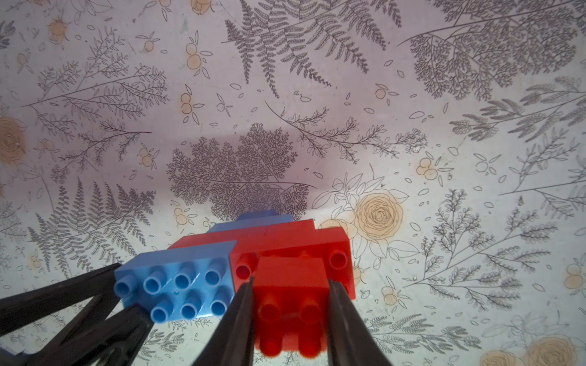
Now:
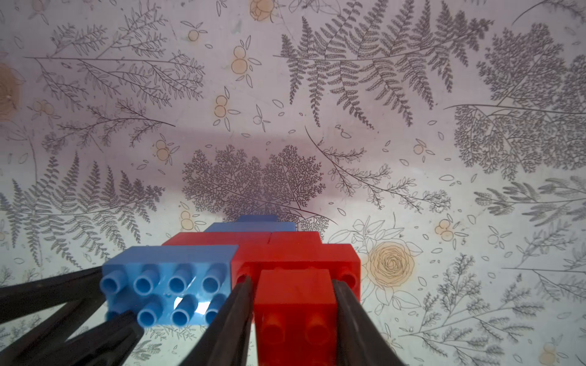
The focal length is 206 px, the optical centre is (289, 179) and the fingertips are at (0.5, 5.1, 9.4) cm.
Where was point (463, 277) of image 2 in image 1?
[458, 213]
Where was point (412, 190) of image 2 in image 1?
[383, 136]
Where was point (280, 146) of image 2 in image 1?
[246, 126]
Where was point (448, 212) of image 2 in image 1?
[426, 149]
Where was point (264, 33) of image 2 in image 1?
[209, 24]
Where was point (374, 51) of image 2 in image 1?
[314, 9]
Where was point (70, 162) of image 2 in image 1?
[75, 187]
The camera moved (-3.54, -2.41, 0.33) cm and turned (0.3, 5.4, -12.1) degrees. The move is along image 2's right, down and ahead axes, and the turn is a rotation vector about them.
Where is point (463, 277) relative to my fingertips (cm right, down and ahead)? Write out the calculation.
Same point in image 1: (458, 213)
Lens distortion: small
Without the rotation = (458, 213) rotated by (-0.3, -5.4, 12.1) degrees = (418, 242)
Disparity in x = 418 - 463 = -45 px
Pixels from centre = 418 - 289 = 129 px
Depth = (focal length * move right - pixels from centre * move ahead) / disparity = (206 * (-3.54) - 129 * 0.33) / (-45) = (-729.24 - 42.57) / (-45) = -771.81 / (-45) = 17.2 cm
Right of the camera ~ 14.6 cm
Down from the camera ~ 7.6 cm
From the fingertips = (right, down, depth) - fingertips = (14.6, 7.6, 17.2) - (0.5, 5.1, 9.4) = (14.1, 2.5, 7.8) cm
Would the fingertips close on that exact spot? no
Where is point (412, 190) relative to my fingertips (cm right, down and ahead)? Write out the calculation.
Same point in image 1: (383, 136)
Lens distortion: small
Without the rotation = (383, 136) rotated by (-0.3, -5.4, 12.1) degrees = (367, 157)
Disparity in x = 367 - 412 = -45 px
Pixels from centre = 367 - 289 = 78 px
Depth = (focal length * move right - pixels from centre * move ahead) / disparity = (206 * (-3.54) - 78 * 0.33) / (-45) = (-729.24 - 25.74) / (-45) = -754.98 / (-45) = 16.8 cm
Right of the camera = (x - centre x) * depth / focal length = (412 - 289) * 16.8 / 206 = 10.0 cm
Down from the camera = (y - centre y) * depth / focal length = (190 - 179) * 16.8 / 206 = 0.9 cm
From the fingertips = (right, down, depth) - fingertips = (10.0, 0.9, 16.8) - (0.5, 5.1, 9.4) = (9.5, -4.2, 7.4) cm
Would the fingertips close on that exact spot? no
